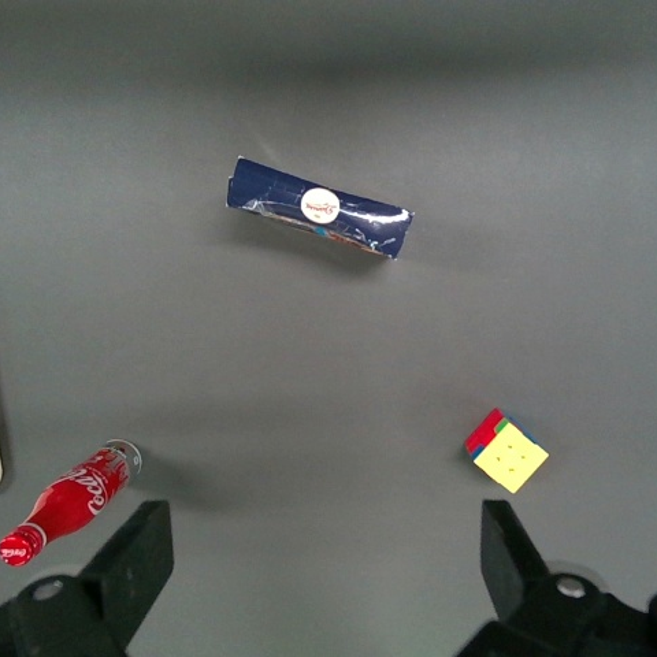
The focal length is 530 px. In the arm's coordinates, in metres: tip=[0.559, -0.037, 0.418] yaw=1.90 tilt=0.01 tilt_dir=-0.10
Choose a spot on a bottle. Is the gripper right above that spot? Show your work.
Bottle: at (66, 505)
Spot straight below the gripper: (348, 324)
Offset right in the image ≈ -0.259 m
Offset up in the image ≈ -0.147 m
Image right, in the arm's axes = (cos(yaw), sin(yaw)) = (cos(1.90), sin(1.90)) = (-0.323, 0.946)
Image up, in the arm's axes = (-sin(yaw), cos(yaw)) = (-0.946, -0.323)
Move = offset right × image right + offset up × image up = -0.259 × (-0.323, 0.946) + (-0.147) × (-0.946, -0.323) = (0.223, -0.198) m
New position = tip + move = (0.559, -0.037) + (0.223, -0.198) = (0.782, -0.235) m
Length of the move = √(0.223² + (-0.198)²) = 0.298 m
Lined up (within 0.02 m)? 0.298 ≥ 0.02, so no
